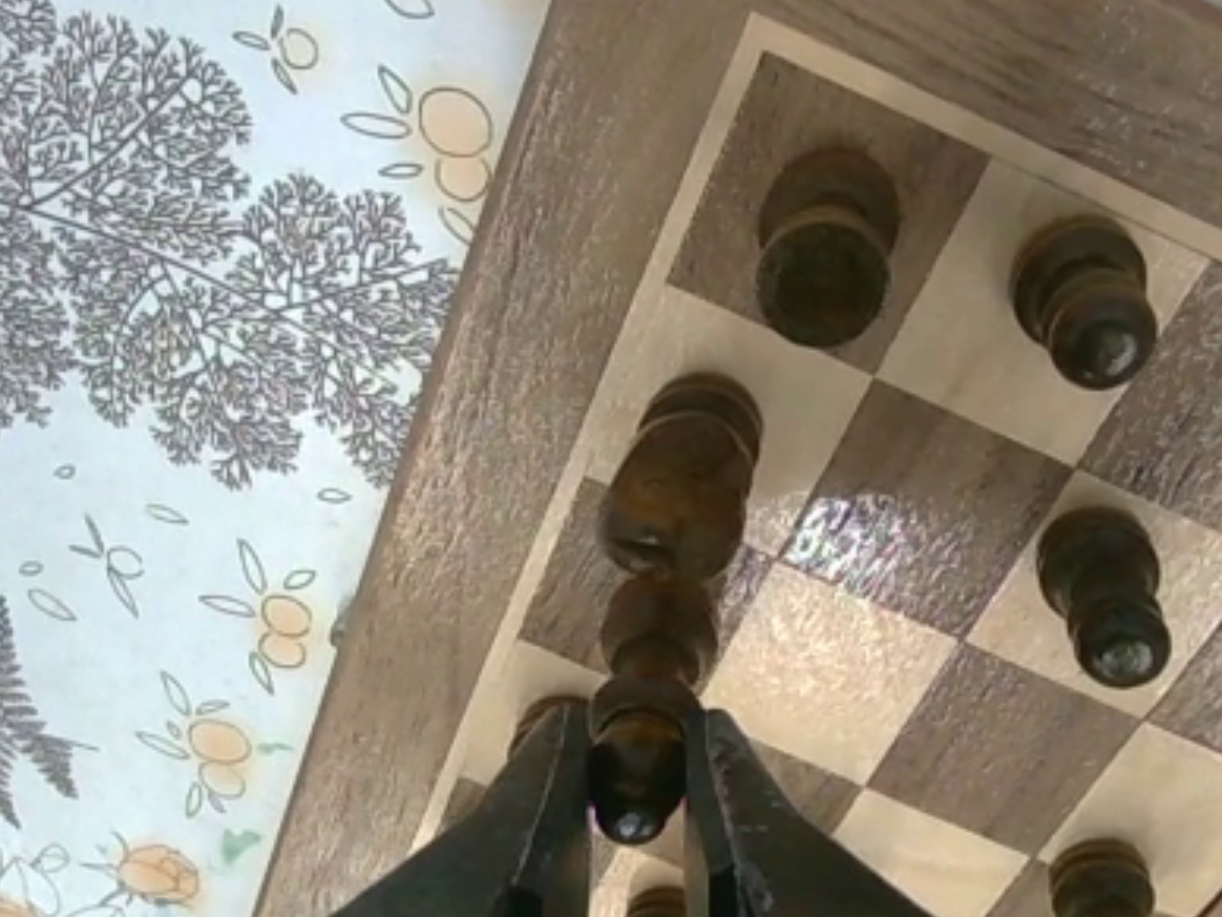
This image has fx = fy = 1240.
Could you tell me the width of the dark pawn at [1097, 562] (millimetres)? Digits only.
13
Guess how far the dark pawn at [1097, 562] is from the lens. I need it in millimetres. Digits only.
157
